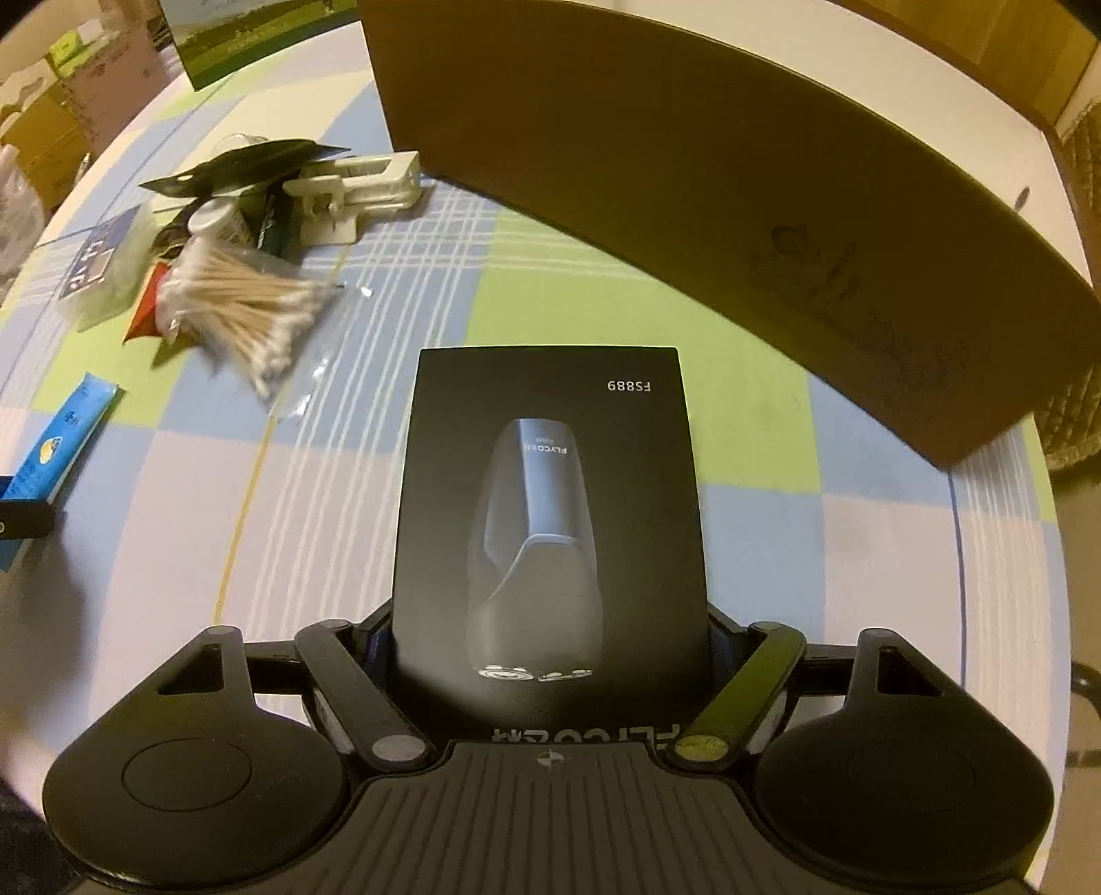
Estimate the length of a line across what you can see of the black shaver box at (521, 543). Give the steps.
True span ≈ 7.2 cm
Edges: (398, 540), (702, 549)
Apparent span = sqrt((702 - 398)^2 + (549 - 540)^2) = 304 px
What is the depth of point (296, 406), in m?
0.201
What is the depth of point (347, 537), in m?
0.179
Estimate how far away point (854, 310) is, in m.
0.157
